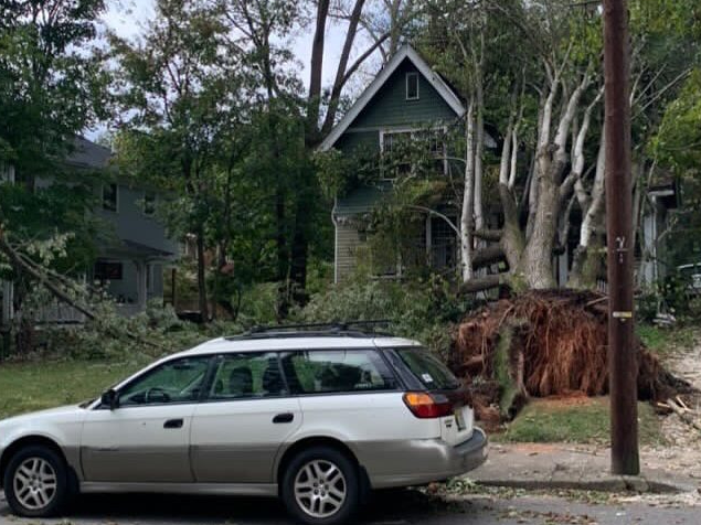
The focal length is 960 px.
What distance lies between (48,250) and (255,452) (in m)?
11.3

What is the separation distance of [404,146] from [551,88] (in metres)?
4.88

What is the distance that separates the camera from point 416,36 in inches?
909

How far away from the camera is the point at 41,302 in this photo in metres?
18.8

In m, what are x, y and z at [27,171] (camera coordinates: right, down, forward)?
(-8.16, -2.30, 24.53)

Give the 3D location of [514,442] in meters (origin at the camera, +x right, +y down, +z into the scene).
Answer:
(2.00, 2.20, 11.56)

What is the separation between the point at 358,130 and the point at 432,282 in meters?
8.55

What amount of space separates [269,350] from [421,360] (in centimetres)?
131

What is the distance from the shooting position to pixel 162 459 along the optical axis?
8.20 metres

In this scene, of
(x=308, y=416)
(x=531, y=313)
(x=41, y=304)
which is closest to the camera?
(x=308, y=416)

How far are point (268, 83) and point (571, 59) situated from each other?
12589 millimetres

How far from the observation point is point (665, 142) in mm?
18756

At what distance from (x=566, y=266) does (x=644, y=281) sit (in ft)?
8.17

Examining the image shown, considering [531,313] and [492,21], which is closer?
[531,313]

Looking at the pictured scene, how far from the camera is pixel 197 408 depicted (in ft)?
27.0

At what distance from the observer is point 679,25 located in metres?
16.7

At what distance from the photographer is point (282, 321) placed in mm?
24327

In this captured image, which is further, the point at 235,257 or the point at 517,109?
the point at 235,257

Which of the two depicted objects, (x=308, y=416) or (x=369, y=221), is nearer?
(x=308, y=416)

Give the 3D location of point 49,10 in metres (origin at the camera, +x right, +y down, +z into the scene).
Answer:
(-8.08, -6.77, 26.04)

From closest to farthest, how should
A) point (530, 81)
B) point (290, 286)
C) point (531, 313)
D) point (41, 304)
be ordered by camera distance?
point (531, 313) < point (41, 304) < point (530, 81) < point (290, 286)

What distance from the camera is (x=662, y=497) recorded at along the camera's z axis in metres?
8.97

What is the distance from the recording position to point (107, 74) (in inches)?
1039
